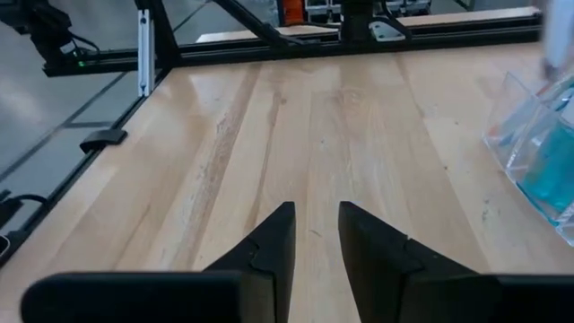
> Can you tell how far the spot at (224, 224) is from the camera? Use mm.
274
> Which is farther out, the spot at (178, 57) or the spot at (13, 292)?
spot at (178, 57)
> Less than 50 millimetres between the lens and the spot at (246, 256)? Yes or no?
No.
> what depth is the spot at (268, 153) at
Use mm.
344
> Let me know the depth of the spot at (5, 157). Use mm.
1796
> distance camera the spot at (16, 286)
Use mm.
248
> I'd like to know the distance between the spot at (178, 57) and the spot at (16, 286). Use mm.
438
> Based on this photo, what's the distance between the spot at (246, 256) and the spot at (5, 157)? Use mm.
2464
